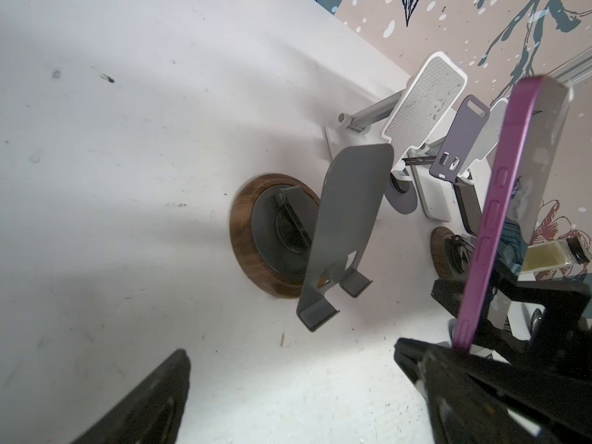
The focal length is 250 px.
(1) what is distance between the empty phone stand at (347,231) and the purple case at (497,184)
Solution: about 0.077m
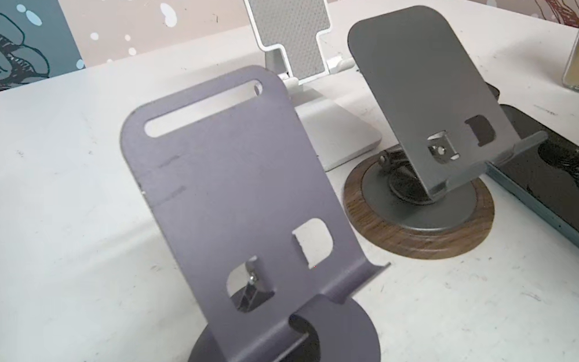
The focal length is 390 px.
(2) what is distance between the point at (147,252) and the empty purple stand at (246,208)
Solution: about 0.129m
